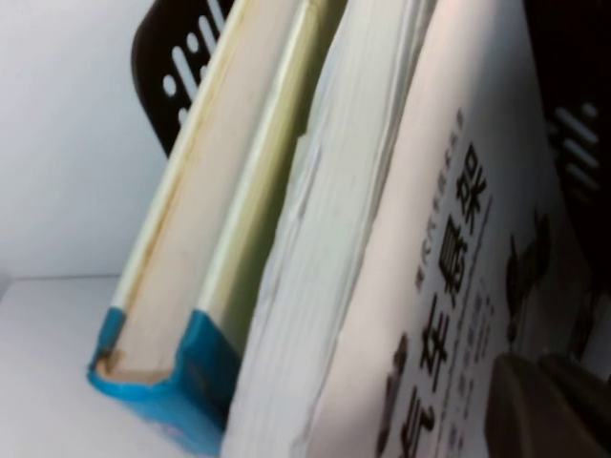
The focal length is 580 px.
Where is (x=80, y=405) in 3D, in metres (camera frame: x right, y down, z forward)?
(-0.188, 0.138, 0.492)

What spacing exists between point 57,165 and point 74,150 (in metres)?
0.028

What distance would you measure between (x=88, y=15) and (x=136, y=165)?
0.383 ft

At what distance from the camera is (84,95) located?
358 millimetres

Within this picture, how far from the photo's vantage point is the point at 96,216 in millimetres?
468

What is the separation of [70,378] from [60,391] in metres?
0.013

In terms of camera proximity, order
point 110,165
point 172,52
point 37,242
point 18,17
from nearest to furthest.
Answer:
point 172,52 → point 18,17 → point 110,165 → point 37,242

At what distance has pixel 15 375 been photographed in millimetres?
545

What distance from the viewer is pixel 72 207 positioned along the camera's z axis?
46.4 centimetres

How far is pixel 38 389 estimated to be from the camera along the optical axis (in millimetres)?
522

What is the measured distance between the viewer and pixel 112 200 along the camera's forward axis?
1.460ft

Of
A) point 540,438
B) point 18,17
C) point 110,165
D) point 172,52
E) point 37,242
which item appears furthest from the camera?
point 37,242

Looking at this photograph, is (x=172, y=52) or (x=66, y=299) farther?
(x=66, y=299)

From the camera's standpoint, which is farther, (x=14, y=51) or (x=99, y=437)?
(x=99, y=437)

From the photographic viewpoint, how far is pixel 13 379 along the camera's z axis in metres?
0.543

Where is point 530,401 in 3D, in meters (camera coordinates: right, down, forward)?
(0.037, 0.026, 0.094)

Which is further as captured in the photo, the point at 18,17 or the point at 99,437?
the point at 99,437

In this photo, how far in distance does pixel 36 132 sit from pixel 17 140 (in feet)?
0.073

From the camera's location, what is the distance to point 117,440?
17.97 inches

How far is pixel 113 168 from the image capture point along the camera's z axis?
1.349ft

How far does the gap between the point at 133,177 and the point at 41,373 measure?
0.235 metres

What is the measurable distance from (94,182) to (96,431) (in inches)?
7.90

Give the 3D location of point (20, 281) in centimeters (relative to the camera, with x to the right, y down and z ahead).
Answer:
(-29.3, 4.1, 60.6)
